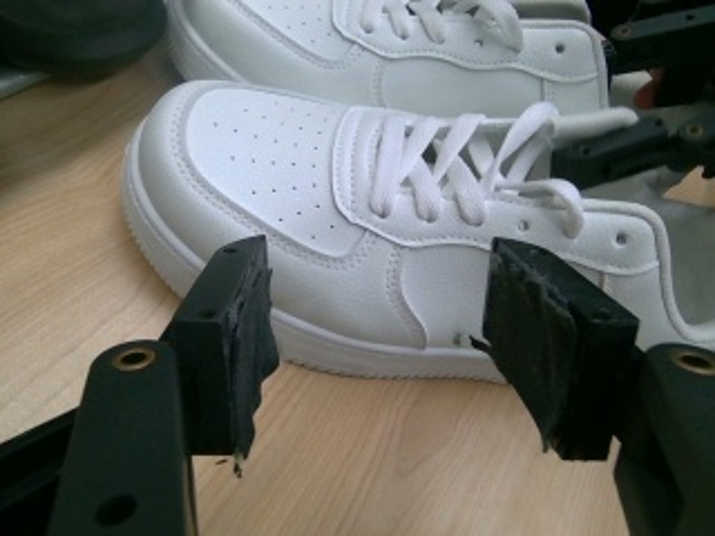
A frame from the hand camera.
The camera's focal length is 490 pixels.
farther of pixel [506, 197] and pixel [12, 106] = pixel [12, 106]
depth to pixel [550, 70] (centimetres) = 21
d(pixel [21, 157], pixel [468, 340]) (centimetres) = 20
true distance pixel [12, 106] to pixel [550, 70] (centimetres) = 24
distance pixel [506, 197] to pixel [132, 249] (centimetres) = 15
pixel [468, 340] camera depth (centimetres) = 19
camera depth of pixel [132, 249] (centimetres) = 20
